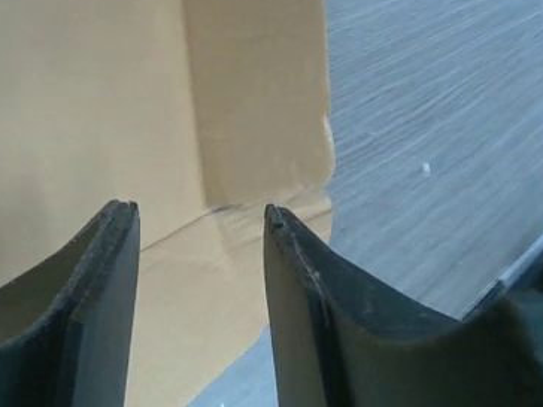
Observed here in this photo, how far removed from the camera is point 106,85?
8.63 inches

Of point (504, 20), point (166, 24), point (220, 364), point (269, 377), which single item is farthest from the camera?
point (504, 20)

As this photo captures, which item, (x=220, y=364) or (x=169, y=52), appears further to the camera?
(x=220, y=364)

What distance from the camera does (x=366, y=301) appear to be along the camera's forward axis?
0.089 metres

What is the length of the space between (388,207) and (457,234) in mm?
71

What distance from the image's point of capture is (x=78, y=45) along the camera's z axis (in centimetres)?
21.1

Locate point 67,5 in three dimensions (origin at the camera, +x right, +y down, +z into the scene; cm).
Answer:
(-7.6, -7.4, 20.8)

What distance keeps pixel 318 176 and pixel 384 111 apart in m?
0.117

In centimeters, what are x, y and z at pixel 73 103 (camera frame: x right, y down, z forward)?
(-7.4, -3.7, 21.2)

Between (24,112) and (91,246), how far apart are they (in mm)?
115

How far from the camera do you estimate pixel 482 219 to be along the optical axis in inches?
16.31

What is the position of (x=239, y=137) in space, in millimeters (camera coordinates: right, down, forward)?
(-13, -27, 236)

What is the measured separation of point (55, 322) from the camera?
76 mm

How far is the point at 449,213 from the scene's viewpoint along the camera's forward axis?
0.389 meters

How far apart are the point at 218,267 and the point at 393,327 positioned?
188 mm

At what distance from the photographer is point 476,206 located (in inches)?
16.18

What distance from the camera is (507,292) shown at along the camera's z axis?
0.425 m

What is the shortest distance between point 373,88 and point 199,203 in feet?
0.482

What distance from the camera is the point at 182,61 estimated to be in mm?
237

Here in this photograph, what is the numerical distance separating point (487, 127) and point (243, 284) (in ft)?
0.803

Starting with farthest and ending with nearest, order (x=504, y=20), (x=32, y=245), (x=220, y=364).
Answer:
1. (x=504, y=20)
2. (x=220, y=364)
3. (x=32, y=245)

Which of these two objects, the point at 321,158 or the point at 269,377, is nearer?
the point at 321,158

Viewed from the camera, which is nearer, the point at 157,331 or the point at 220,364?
the point at 157,331
